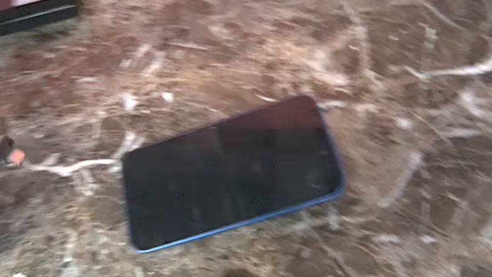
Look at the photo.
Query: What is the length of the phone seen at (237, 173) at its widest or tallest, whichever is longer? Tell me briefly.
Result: That's around 5.7in.
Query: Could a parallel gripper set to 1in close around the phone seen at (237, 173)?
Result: Nope.
